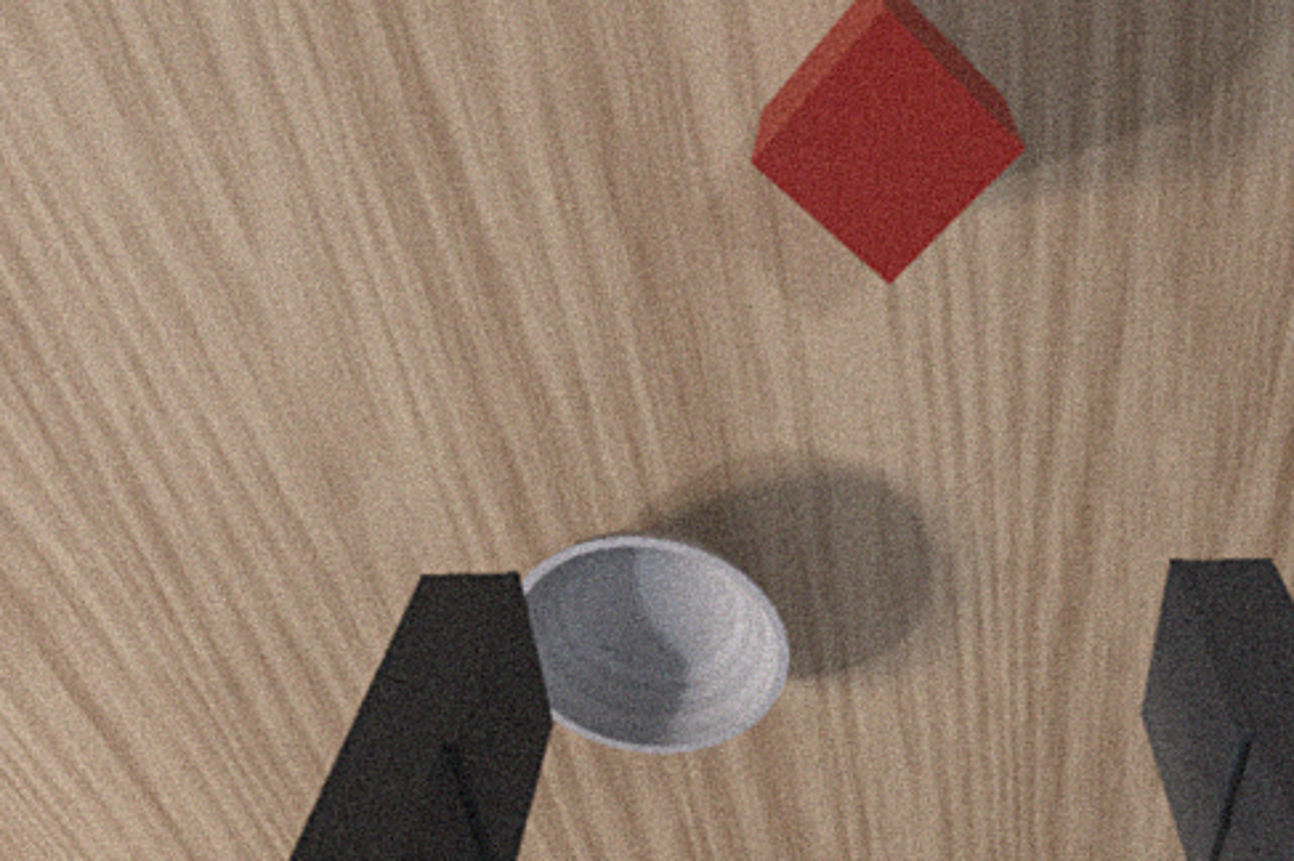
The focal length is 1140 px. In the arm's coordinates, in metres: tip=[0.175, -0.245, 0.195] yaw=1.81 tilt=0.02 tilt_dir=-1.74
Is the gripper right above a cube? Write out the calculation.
Cube: at (886, 131)
Spot straight below the gripper: (847, 132)
Error right in the picture ≈ 0.007 m
Error up in the picture ≈ 0.000 m
Picture right, in the arm's axes = (cos(yaw), sin(yaw)) = (cos(1.81), sin(1.81)) = (-0.237, 0.972)
Picture up, in the arm's axes = (-sin(yaw), cos(yaw)) = (-0.972, -0.237)
Move = error right × picture right + error up × picture up = 0.007 × (-0.237, 0.972) + 0.000 × (-0.972, -0.237) = (-0.002, 0.007) m
Target = tip + move = (0.175, -0.245) + (-0.002, 0.007) = (0.173, -0.238) m
Distance to move = √((-0.002)² + 0.007²) = 0.007 m
Lined up (within 0.02 m)? 0.007 < 0.02, so yes
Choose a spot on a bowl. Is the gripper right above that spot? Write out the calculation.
Bowl: at (654, 641)
Spot straight below the gripper: (847, 132)
Error right in the picture ≈ -0.060 m
Error up in the picture ≈ -0.159 m
Picture right, in the arm's axes = (cos(yaw), sin(yaw)) = (cos(1.81), sin(1.81)) = (-0.237, 0.972)
Picture up, in the arm's axes = (-sin(yaw), cos(yaw)) = (-0.972, -0.237)
Move = error right × picture right + error up × picture up = -0.060 × (-0.237, 0.972) + (-0.159) × (-0.972, -0.237) = (0.169, -0.021) m
Target = tip + move = (0.175, -0.245) + (0.169, -0.021) = (0.344, -0.266) m
Distance to move = √(0.169² + (-0.021)²) = 0.170 m
Lined up (within 0.02 m)? 0.170 ≥ 0.02, so no
